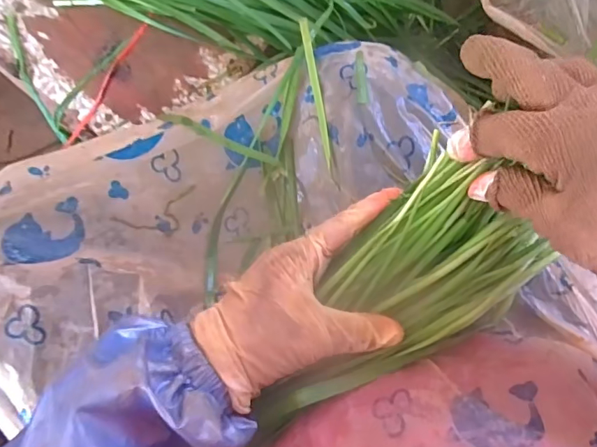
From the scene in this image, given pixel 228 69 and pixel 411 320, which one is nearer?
pixel 411 320

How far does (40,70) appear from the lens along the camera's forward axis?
0.561 metres

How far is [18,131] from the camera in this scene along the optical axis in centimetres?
86.3

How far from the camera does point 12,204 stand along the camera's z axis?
0.379 metres

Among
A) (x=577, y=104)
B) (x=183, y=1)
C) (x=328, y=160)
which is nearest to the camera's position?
(x=577, y=104)

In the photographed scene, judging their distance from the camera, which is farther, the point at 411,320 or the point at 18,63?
the point at 18,63

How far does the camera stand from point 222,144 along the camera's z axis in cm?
38.5

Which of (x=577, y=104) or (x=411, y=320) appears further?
(x=411, y=320)

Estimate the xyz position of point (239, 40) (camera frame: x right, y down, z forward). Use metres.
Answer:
(-0.060, -0.200, 0.519)

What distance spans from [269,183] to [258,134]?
42mm

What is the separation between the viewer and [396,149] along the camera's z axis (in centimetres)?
34.8

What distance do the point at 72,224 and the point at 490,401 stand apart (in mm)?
332

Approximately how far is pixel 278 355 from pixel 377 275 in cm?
7.4

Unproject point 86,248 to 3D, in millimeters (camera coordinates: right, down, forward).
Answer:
(-162, 20, 393)

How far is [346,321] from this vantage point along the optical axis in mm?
269

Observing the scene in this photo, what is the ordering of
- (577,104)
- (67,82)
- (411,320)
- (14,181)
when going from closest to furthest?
(577,104) → (411,320) → (14,181) → (67,82)

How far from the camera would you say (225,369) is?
244 mm

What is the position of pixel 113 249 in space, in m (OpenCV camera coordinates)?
(-0.145, 0.021, 0.400)

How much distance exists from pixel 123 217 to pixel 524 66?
31.7 centimetres

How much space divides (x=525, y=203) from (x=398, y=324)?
0.104 metres

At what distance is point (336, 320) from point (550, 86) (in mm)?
169

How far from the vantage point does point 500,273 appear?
0.286m

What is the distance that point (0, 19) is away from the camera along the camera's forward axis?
560 mm
